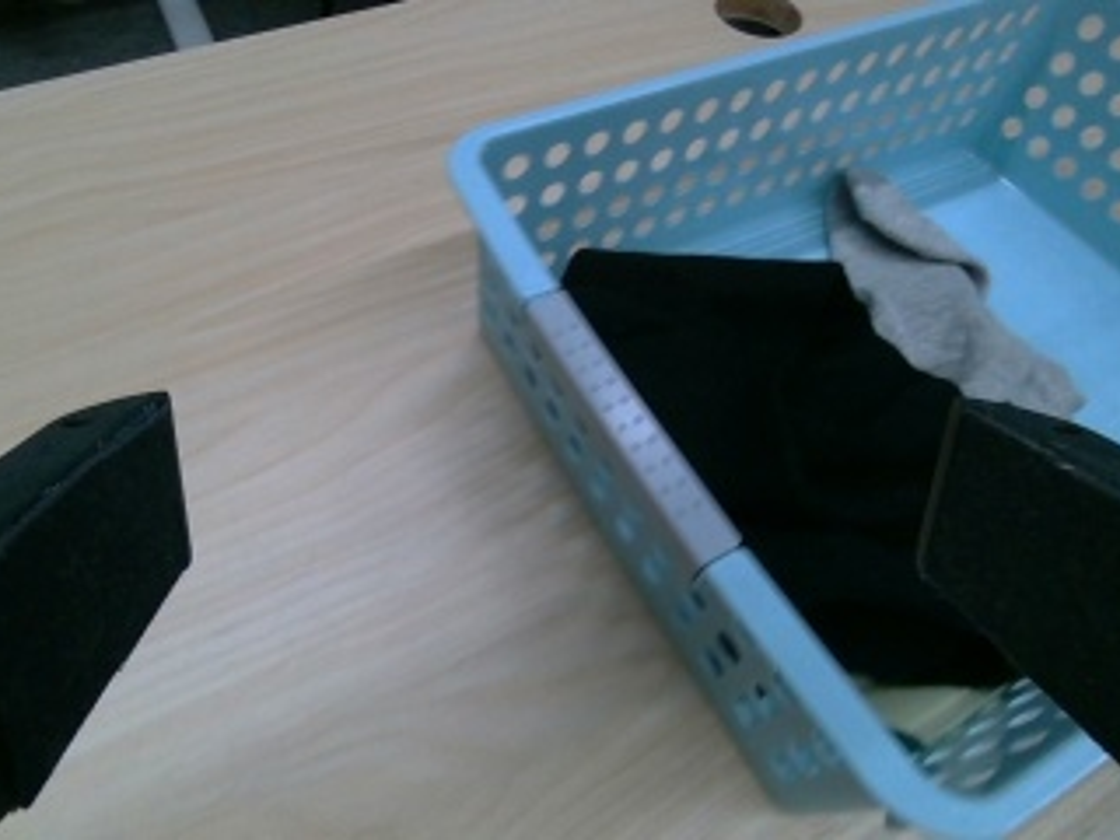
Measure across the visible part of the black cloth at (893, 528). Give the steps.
Physical size ≈ 14.7 cm
Opposite edges: (701, 257), (1003, 682)
Apparent size = √((1003 - 701)² + (682 - 257)²) = 521 px
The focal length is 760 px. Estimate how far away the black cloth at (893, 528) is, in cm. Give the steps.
Depth = focal length · physical size / apparent size = 760 · 14.7 / 521 = 21.4 cm
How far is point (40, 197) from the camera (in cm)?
32.0
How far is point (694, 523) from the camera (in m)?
0.164
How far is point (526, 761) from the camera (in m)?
0.214
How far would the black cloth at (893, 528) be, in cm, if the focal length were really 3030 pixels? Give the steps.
Depth = focal length · physical size / apparent size = 3030 · 14.7 / 521 = 85.5 cm
